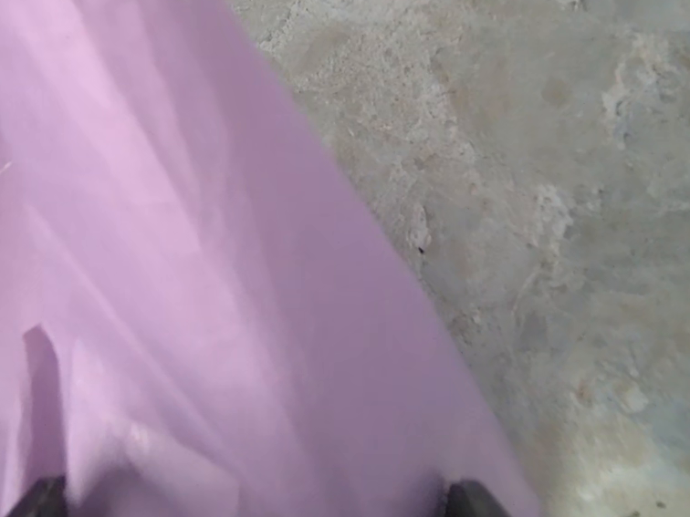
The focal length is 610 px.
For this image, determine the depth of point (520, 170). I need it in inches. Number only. 8.0
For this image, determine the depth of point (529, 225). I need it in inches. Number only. 7.9
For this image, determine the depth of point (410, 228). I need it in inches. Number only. 8.5
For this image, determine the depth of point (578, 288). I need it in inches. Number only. 7.6
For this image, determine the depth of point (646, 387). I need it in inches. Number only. 7.2
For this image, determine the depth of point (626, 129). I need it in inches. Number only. 7.6
